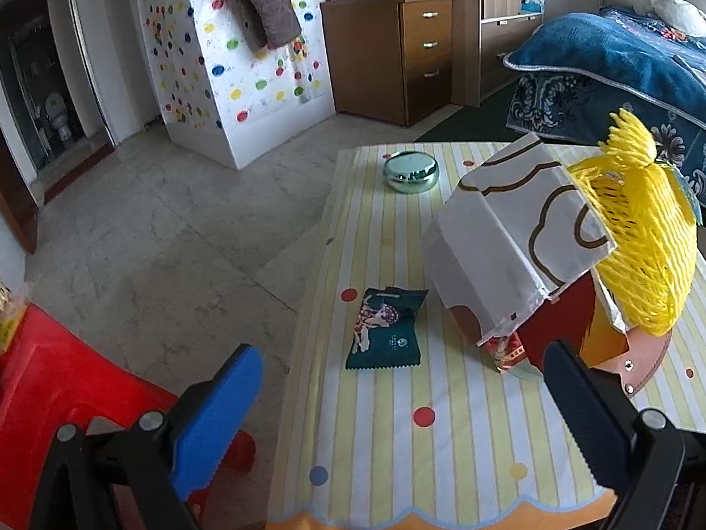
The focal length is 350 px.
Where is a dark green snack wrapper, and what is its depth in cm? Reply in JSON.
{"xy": [386, 329], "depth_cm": 26.2}
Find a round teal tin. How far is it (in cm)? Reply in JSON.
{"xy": [410, 171], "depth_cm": 40.9}
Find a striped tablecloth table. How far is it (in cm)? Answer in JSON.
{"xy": [432, 465], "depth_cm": 19.8}
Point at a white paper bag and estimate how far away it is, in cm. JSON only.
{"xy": [505, 243], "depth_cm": 22.9}
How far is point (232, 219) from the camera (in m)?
1.115
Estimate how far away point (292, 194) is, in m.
1.193
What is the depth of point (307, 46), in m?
1.333
